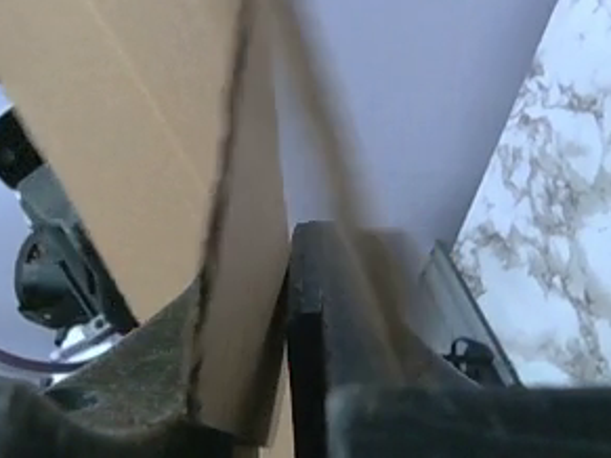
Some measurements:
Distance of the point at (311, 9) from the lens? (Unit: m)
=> About 0.85 m.
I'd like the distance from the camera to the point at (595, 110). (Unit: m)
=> 0.70 m or so.
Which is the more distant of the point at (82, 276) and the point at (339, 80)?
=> Looks like the point at (339, 80).
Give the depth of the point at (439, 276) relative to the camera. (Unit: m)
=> Roughly 0.94 m from the viewpoint.
